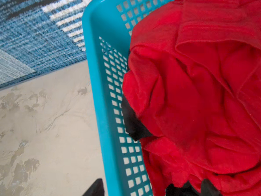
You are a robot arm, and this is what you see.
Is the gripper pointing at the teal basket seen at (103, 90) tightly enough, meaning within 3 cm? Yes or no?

No.

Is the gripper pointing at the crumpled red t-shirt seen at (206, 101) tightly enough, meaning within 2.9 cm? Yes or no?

No.

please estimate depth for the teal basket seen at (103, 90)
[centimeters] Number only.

16.7

